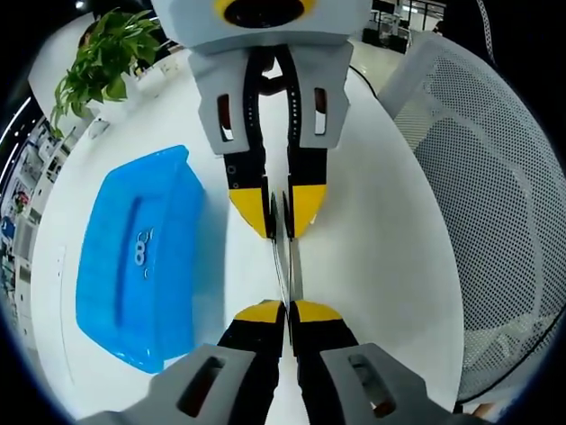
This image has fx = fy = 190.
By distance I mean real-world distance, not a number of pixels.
straight-line distance the point at <284, 109> to the point at <375, 335>:
266 mm
range to the point at <143, 186>:
164 mm
spatial distance the point at <143, 186> to the point at <396, 330>:
269 mm
the point at <284, 109> depth value:
228 mm
camera range to the point at <444, 268>:
115 mm
